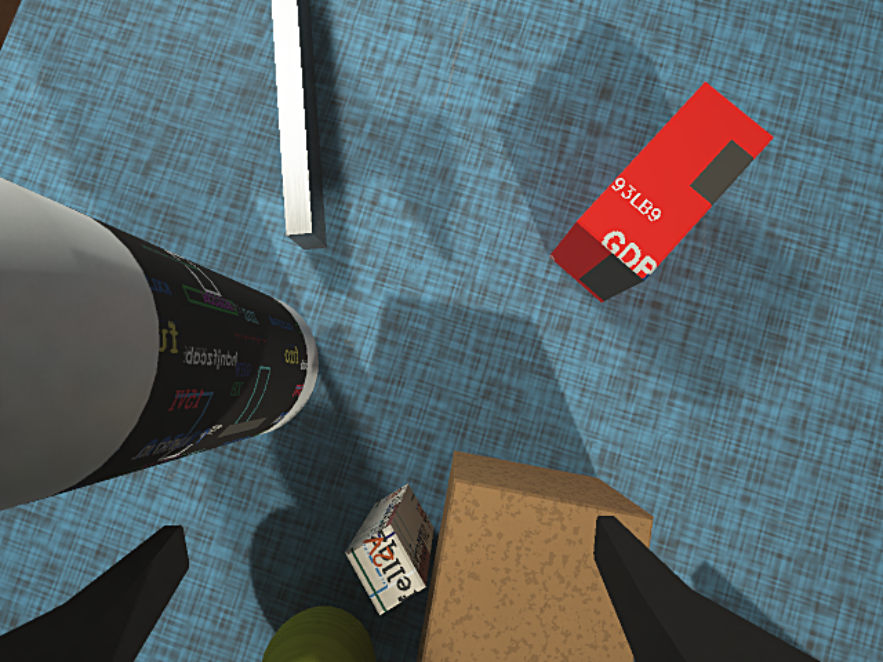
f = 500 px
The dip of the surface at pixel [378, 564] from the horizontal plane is 0°.
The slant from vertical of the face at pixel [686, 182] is 90°.
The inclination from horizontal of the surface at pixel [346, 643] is 66°.
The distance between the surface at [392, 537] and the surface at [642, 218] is 12.0 centimetres.
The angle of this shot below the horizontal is 85°.
